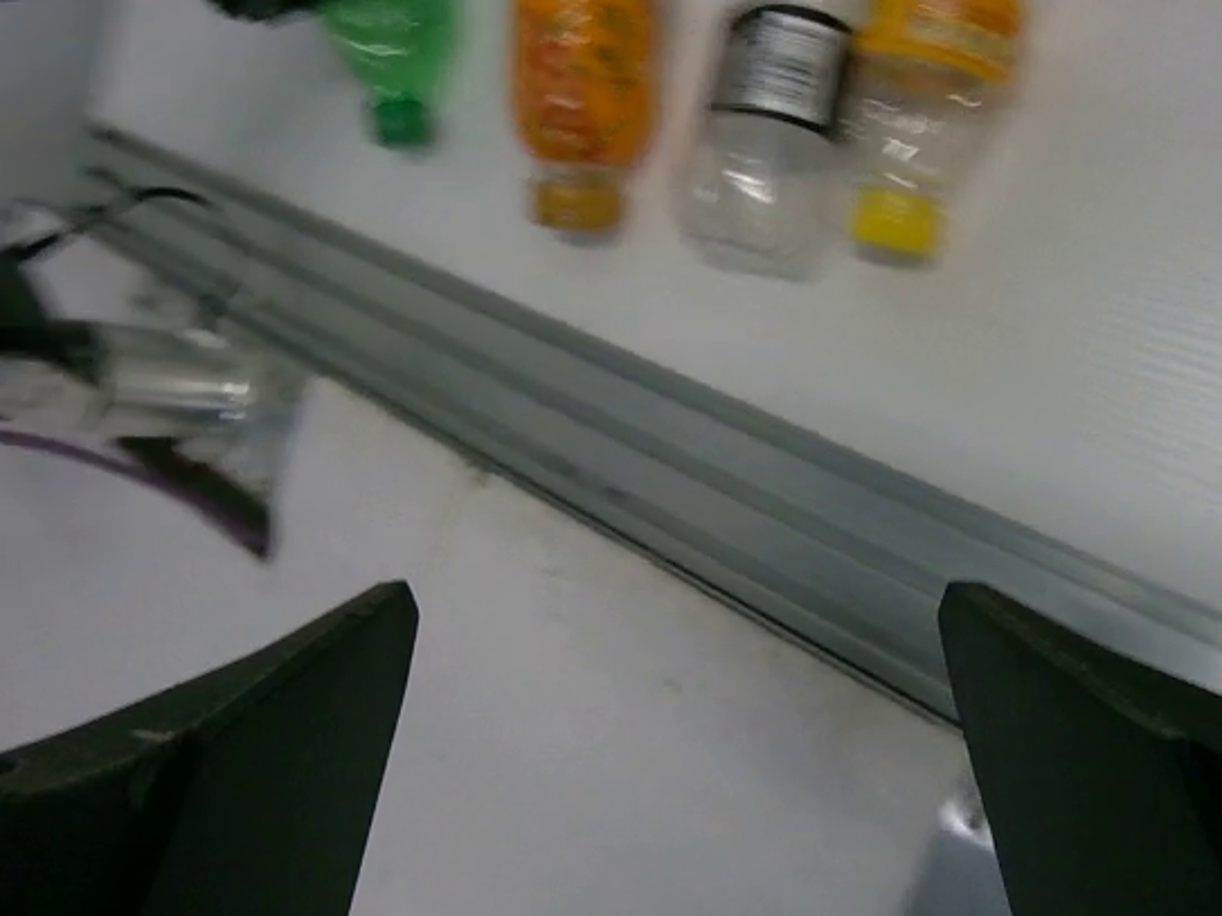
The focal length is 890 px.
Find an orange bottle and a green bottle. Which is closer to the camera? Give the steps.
Orange bottle: at (581, 70), depth ≈ 35.6 cm
Green bottle: at (388, 21), depth ≈ 43.6 cm
Depths: 35.6 < 43.6
Answer: orange bottle
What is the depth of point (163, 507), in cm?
60.1
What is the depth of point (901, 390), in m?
0.341
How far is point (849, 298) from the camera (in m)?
0.353
